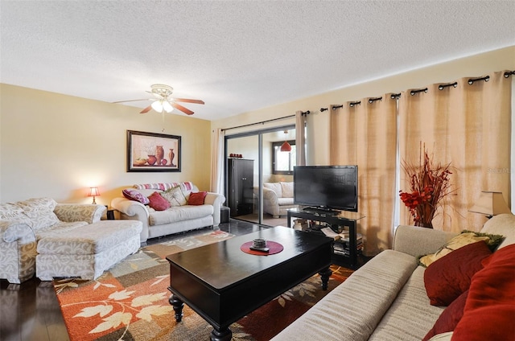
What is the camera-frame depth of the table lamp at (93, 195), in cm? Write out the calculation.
Edges: (96, 186), (92, 203)
Real size across the view ≈ 32.0 cm
Size in the image = √((96 − 92)² + (203 − 186)²) = 17 px
Focal length ≈ 230 px
Distance = focal length × real size ÷ size in the image = 230 × 32.0 ÷ 17 = 432.9 cm
